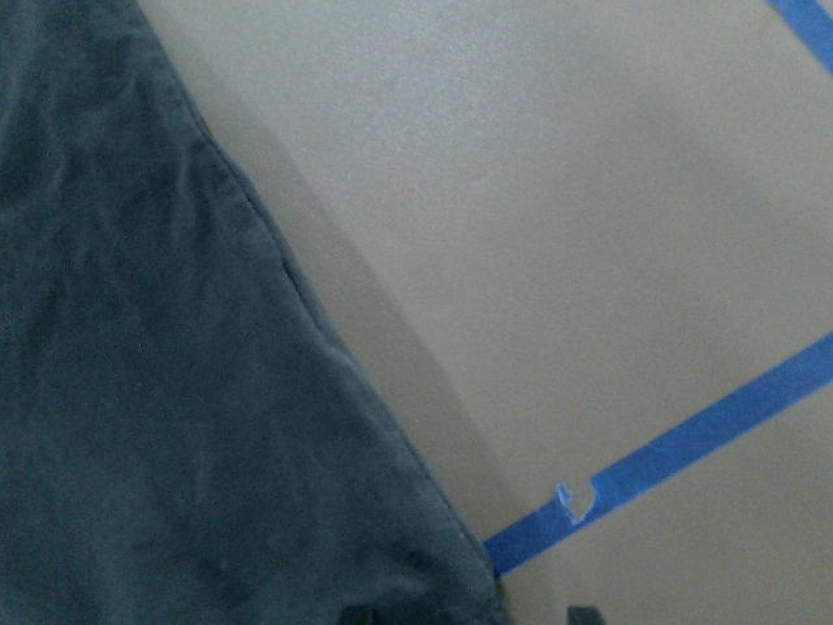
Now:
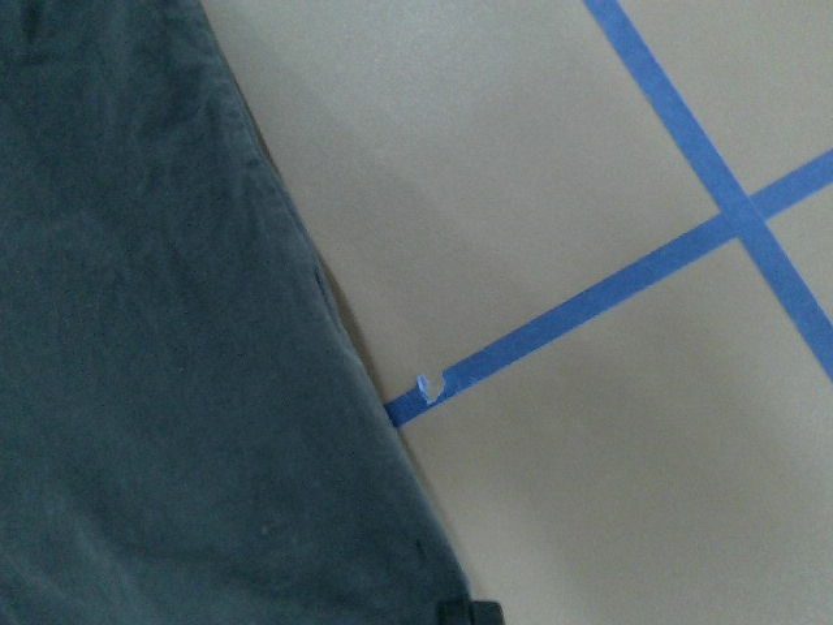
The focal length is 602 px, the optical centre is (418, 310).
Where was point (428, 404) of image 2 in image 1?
[574, 524]
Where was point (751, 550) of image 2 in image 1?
out of view
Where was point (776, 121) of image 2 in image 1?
out of view
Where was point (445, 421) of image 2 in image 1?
[603, 549]
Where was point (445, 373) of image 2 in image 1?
[596, 479]
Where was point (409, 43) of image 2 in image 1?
[515, 47]
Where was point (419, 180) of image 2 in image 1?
[541, 217]
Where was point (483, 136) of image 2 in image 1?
[625, 155]
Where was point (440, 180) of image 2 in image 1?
[570, 215]
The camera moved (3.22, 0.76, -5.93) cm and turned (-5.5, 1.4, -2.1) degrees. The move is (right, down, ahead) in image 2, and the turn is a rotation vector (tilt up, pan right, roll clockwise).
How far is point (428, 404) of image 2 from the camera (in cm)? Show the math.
Match in image 1: (574, 524)
Lens distortion: small
Without the rotation = (574, 524) rotated by (5.5, -1.4, 2.1) degrees = (548, 465)
Disparity in x = 548 - 428 = 120 px
Pixels from centre = 548 - 418 = 130 px
Depth = (focal length * move right - pixels from centre * move ahead) / disparity = (602 * 3.22 - 130 * (-5.93)) / 120 = (1938.44 - (-770.9)) / 120 = 2709.34 / 120 = 22.6 cm
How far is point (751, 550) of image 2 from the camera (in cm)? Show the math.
Match in image 1: out of view, so can't triangulate
Depth by eye ≈ 20.1 cm
